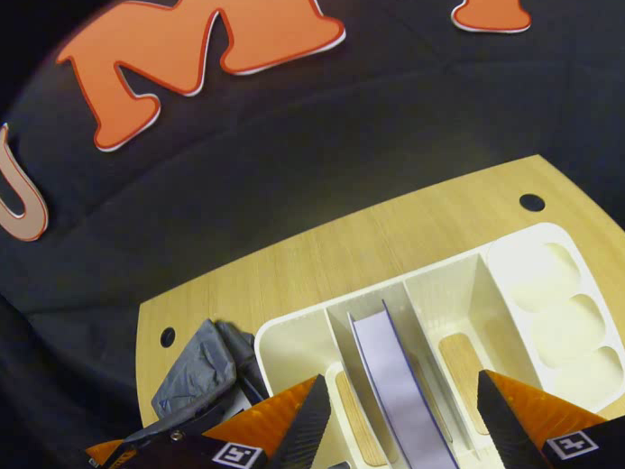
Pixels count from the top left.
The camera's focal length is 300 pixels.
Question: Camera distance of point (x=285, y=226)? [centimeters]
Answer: 57.8 centimeters

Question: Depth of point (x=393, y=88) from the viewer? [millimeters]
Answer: 356 millimeters

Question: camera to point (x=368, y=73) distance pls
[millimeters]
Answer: 330 millimeters

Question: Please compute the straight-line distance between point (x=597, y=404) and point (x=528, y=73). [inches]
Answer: 21.6 inches

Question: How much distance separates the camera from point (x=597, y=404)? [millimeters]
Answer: 113 millimeters

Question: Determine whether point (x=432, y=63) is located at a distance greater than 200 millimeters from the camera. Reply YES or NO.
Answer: YES

